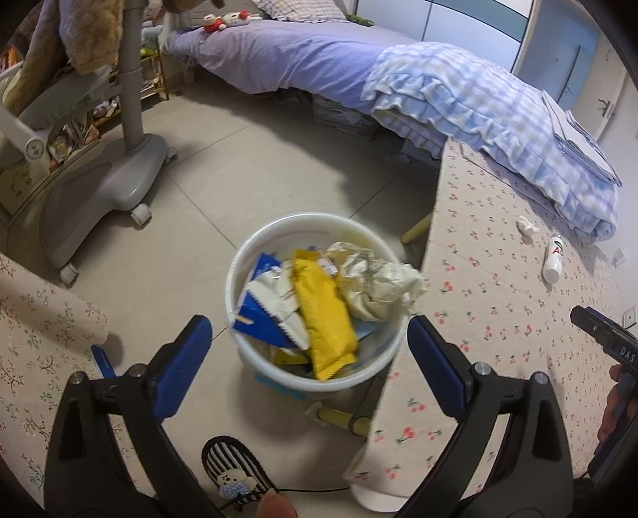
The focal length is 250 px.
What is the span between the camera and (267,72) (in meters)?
0.713

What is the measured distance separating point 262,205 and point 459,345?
0.593 metres

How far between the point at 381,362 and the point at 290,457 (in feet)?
1.180

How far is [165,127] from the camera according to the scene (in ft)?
2.939

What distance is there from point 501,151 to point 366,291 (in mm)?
412

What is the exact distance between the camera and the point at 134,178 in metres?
0.572

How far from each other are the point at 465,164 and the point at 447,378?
1.433ft

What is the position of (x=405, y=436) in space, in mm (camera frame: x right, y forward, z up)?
(82, 153, -158)

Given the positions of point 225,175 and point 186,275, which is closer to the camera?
point 186,275

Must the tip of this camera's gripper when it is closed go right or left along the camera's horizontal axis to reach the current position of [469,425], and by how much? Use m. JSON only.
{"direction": "right", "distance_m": 0.042}

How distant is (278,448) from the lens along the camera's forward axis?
1.194 feet

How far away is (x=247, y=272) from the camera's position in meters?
0.247

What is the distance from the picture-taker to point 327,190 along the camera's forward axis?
0.724 m

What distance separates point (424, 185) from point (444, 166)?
48.7cm

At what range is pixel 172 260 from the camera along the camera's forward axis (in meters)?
0.558

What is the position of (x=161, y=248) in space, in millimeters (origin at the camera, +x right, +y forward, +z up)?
(-394, 572, 6)

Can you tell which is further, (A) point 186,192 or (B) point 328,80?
(A) point 186,192

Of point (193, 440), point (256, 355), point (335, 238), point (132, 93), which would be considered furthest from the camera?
point (132, 93)

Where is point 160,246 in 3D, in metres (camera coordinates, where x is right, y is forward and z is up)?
(-0.399, 0.574, 0.012)

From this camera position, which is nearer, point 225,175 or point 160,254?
point 160,254

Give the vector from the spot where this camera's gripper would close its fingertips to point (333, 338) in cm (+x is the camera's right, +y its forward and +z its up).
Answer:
(2.1, 7.0, -4.0)

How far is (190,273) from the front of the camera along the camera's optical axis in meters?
0.546

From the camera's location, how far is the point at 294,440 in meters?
0.377

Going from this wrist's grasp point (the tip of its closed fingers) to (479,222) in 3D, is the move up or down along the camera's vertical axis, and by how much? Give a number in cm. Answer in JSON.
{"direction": "up", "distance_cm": 7.7}

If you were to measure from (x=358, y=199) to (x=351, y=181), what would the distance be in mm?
78

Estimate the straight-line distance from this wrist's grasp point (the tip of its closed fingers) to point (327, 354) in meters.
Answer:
0.083

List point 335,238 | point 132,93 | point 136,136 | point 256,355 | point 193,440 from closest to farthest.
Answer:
point 256,355 < point 335,238 < point 193,440 < point 132,93 < point 136,136
